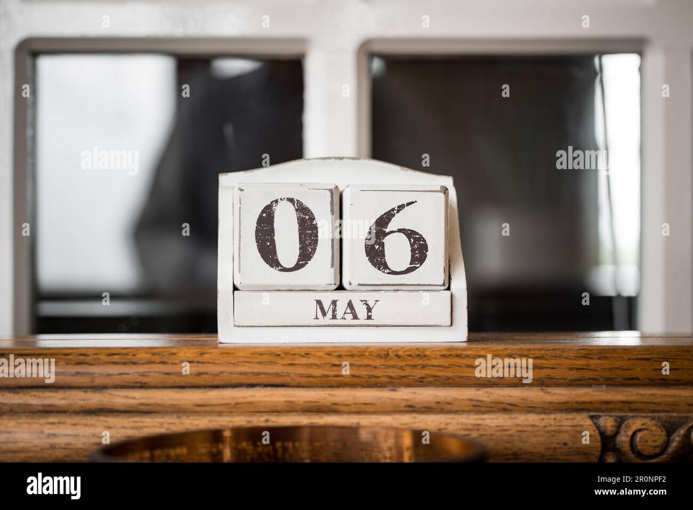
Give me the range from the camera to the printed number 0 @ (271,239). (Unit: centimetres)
Approximately 37cm
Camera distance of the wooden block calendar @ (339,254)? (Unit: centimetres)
Approximately 38cm
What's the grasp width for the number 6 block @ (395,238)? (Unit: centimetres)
Approximately 5cm
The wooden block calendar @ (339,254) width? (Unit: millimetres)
Approximately 120mm
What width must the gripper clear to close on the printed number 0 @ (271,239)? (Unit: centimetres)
Approximately 3cm
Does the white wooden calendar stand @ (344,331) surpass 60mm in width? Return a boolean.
True
